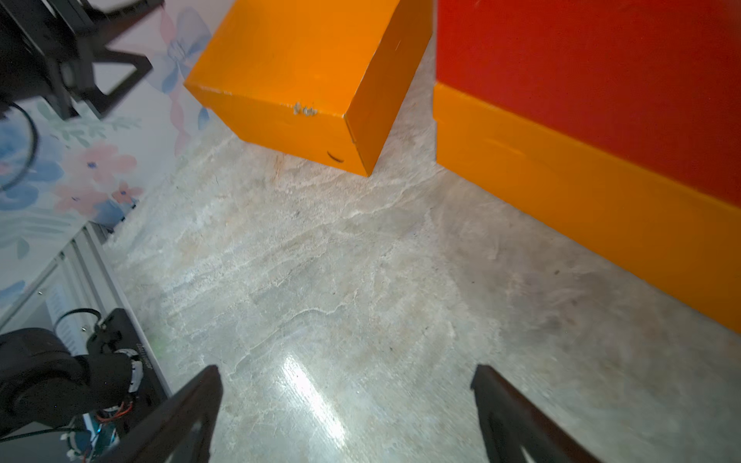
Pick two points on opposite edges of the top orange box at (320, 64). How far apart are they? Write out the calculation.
Actual size: about 29.0 cm
Opposite edges: (215, 33), (406, 90)
Apparent size = sqrt((406 - 215)^2 + (90 - 33)^2) = 199 px
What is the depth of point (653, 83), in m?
0.137
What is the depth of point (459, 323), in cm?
27.7
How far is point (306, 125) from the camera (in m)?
0.313
